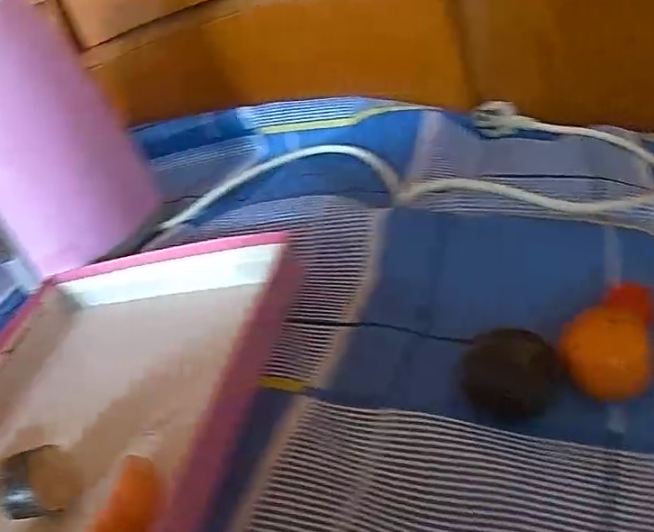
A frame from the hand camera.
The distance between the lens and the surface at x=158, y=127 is 21.3 in.
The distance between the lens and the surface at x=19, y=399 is 11.6 in.
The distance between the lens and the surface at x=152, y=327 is 12.3 in.
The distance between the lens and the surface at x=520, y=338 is 8.4 in.
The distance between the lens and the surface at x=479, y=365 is 8.3 in.
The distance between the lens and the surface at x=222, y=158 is 20.8 in.
